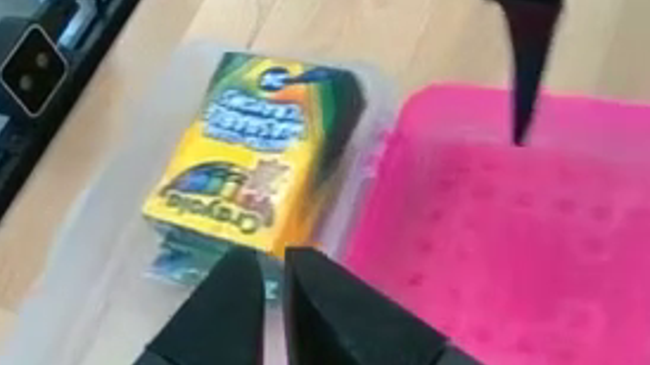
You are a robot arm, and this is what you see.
Estimate how far from the lens point [209, 226] is. 33.5 centimeters.
Estimate how far from the lens point [328, 36] is. 44.8 centimeters.
Estimate how far from the lens point [29, 209] is. 41.8 centimeters.
